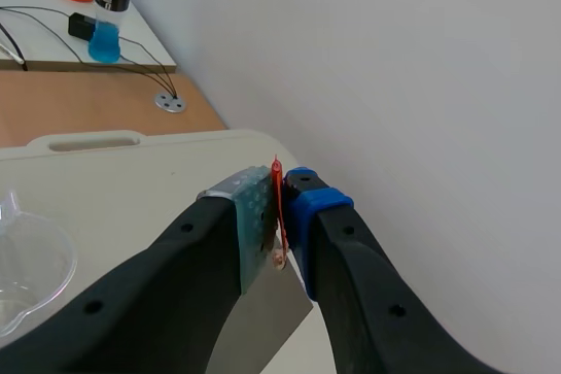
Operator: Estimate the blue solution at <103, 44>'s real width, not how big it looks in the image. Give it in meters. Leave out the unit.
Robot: 0.064
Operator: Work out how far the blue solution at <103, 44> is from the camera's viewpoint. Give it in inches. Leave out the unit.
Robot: 36.6
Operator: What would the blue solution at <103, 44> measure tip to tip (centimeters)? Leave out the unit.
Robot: 9.2
